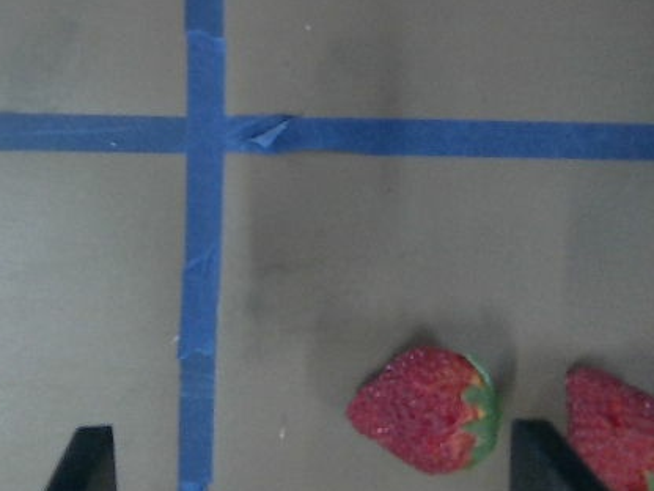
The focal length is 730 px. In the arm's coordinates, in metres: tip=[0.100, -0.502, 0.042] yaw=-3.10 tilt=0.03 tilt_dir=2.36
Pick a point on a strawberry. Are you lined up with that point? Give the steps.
Strawberry: at (428, 406)
Spot straight below the gripper: (294, 368)
Error right in the picture ≈ 0.032 m
Error up in the picture ≈ -0.001 m
Picture right, in the arm's axes = (cos(yaw), sin(yaw)) = (cos(-3.10), sin(-3.10)) = (-0.999, -0.042)
Picture up, in the arm's axes = (-sin(yaw), cos(yaw)) = (0.042, -0.999)
Move = error right · picture right + error up · picture up = 0.032 · (-0.999, -0.042) + (-0.001) · (0.042, -0.999) = (-0.032, 0.000) m
Target = tip + move = (0.100, -0.502) + (-0.032, 0.000) = (0.068, -0.502) m
Length of the move = √((-0.032)² + 0.000²) = 0.032 m
Lined up (within 0.02 m)? 0.032 ≥ 0.02, so no
